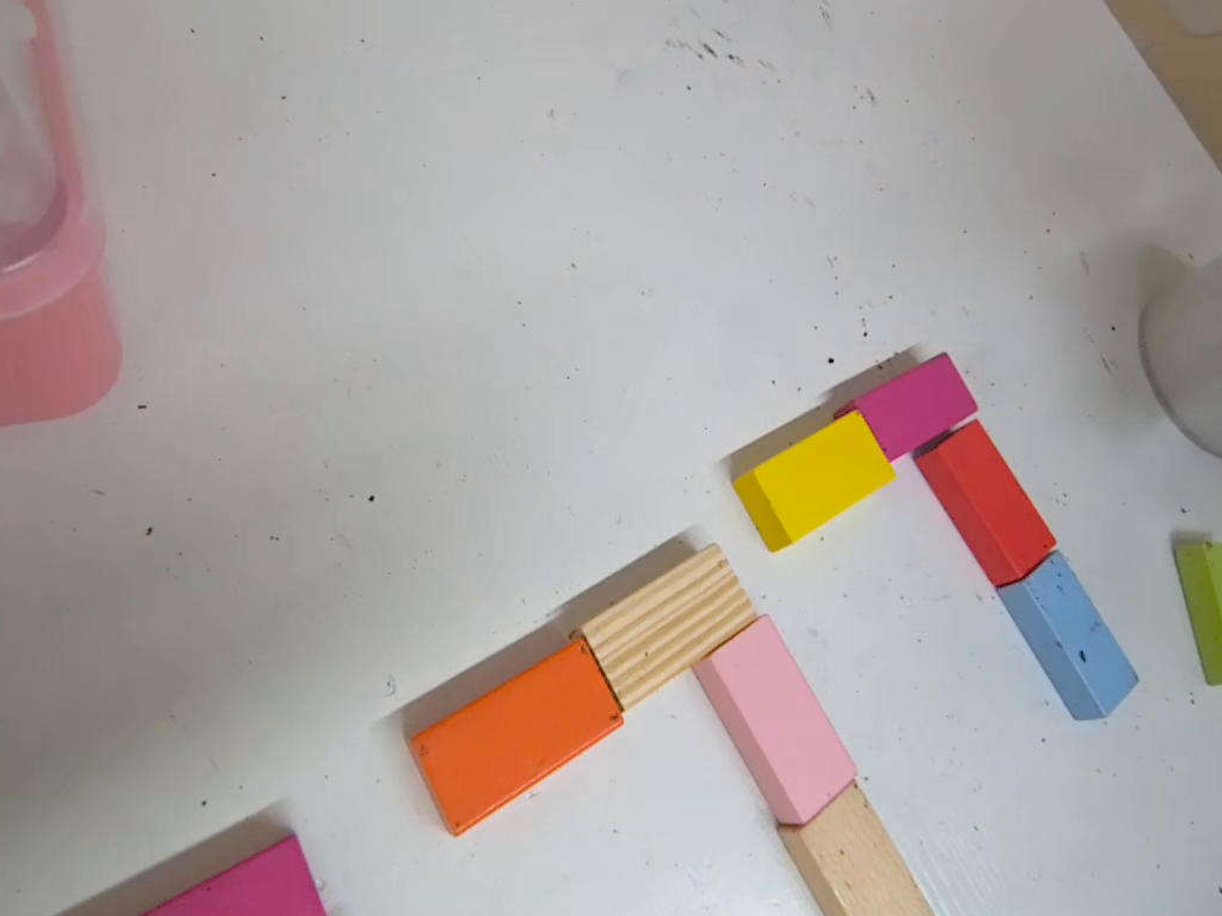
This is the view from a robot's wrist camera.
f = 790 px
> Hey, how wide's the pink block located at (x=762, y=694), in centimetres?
3.1 centimetres.
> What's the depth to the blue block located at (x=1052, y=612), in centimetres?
32.4 centimetres.
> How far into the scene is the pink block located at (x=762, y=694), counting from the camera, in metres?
0.265 metres.
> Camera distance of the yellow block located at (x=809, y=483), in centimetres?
29.7 centimetres.
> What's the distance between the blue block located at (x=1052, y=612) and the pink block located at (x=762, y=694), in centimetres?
14.5 centimetres.
